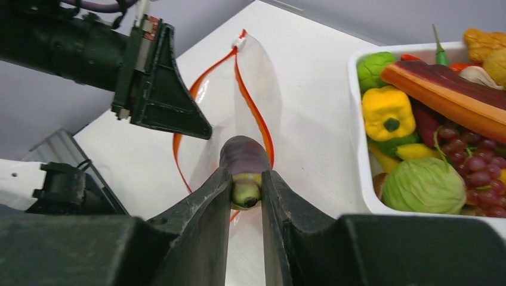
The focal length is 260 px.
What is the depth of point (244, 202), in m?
0.13
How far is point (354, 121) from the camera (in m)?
0.40
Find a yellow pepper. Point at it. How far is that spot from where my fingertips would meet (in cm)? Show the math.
Where the fingertips would meet: pixel (246, 173), depth ≈ 14.9 cm
Yellow pepper: pixel (389, 118), depth ≈ 36.4 cm
Ahead = object depth − fingertip depth = 36.4 − 14.9 = 21.5 cm
Right of the fingertips ≈ 19.9 cm
Down from the fingertips ≈ -5.1 cm
Total distance = √(ahead² + right² + down²) = √(21.5² + 19.9² + (-5.1)²) = 29.7 cm
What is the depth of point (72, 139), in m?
0.66
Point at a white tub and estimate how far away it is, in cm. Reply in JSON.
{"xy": [424, 50], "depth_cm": 42.7}
